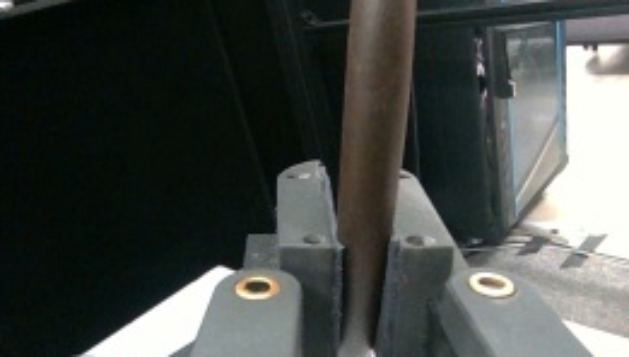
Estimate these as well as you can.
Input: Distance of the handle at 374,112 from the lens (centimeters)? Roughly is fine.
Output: ~8 cm
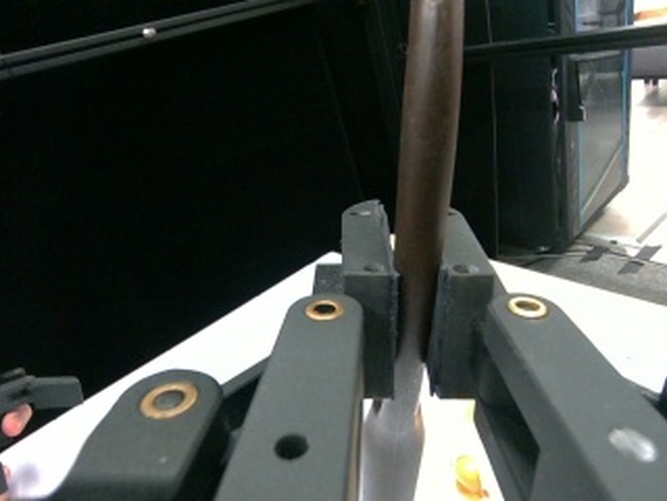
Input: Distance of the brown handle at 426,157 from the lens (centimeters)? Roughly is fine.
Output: ~8 cm
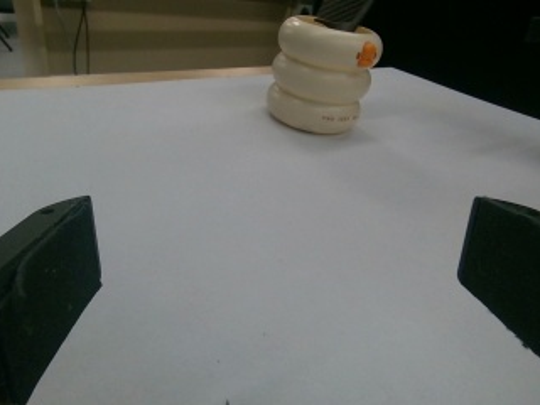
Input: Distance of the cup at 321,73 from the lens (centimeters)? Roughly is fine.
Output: ~35 cm
